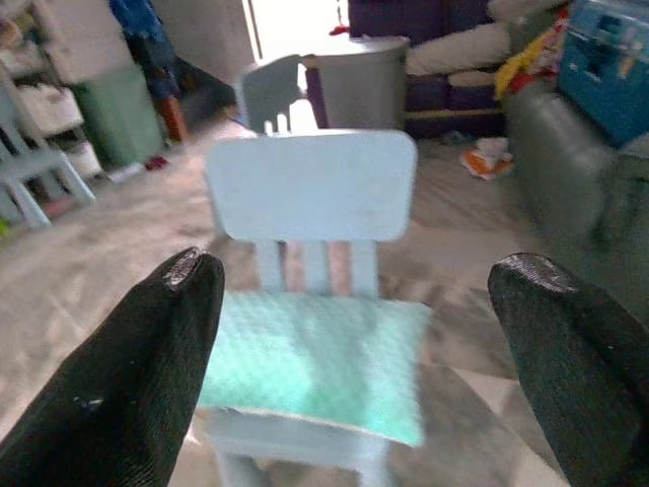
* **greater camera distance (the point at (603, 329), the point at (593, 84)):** the point at (593, 84)
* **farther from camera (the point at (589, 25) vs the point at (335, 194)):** the point at (589, 25)
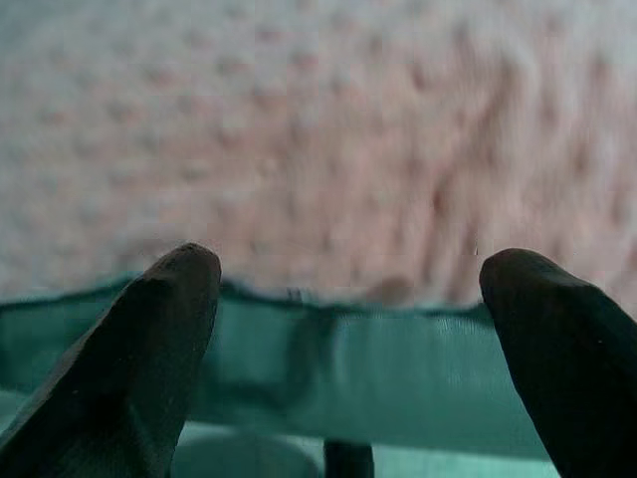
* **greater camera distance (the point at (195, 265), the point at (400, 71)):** the point at (400, 71)
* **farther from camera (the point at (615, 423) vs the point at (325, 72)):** the point at (325, 72)
